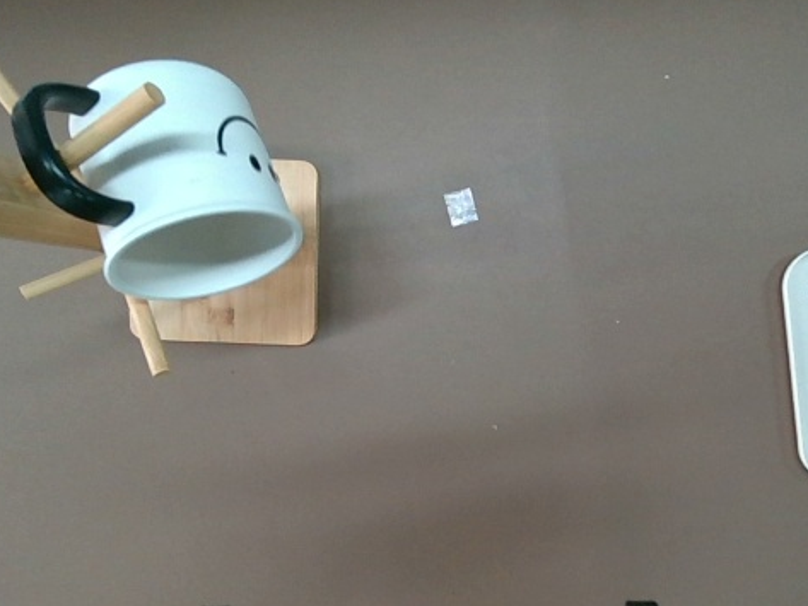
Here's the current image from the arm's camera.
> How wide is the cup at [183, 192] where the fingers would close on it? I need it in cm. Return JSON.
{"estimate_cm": 9.4}
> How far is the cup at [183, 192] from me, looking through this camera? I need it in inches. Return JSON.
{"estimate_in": 11.1}
